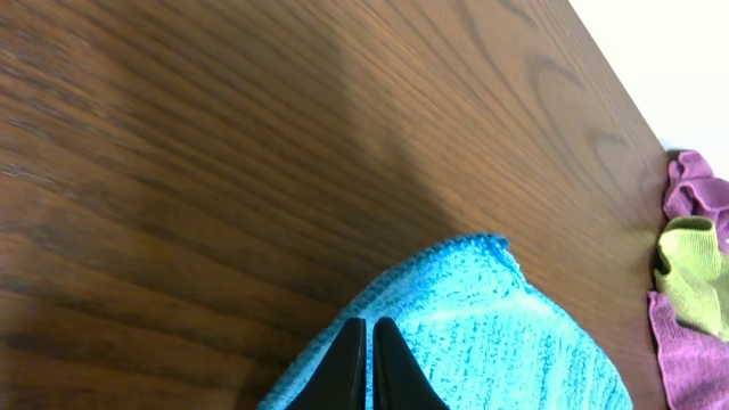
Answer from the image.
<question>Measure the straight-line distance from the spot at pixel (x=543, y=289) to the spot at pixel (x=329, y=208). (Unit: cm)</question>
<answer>Just about 16.6 cm.</answer>
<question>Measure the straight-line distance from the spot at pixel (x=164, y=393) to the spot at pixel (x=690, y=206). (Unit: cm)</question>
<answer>Just about 59.2 cm.</answer>
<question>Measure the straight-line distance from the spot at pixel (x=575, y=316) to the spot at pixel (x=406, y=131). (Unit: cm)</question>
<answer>Just about 19.5 cm.</answer>
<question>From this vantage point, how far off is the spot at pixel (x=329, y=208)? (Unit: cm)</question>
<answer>Roughly 13.3 cm.</answer>
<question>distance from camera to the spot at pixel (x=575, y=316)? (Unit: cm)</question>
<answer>25.8 cm.</answer>
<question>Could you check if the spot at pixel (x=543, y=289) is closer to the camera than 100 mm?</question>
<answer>nope</answer>
